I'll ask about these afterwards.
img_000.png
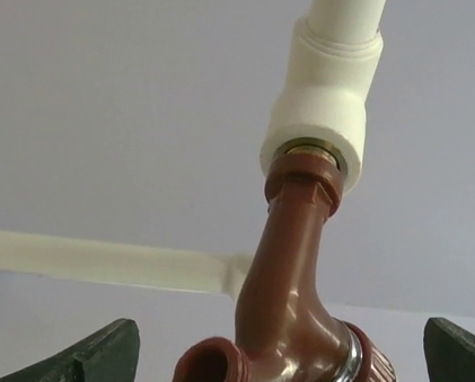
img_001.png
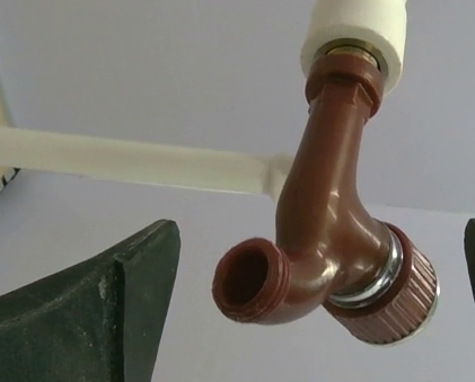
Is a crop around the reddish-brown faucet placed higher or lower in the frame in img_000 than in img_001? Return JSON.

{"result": "lower"}

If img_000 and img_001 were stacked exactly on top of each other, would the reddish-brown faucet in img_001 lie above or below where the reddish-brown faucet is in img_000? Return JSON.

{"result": "above"}

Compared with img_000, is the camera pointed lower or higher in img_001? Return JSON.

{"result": "lower"}

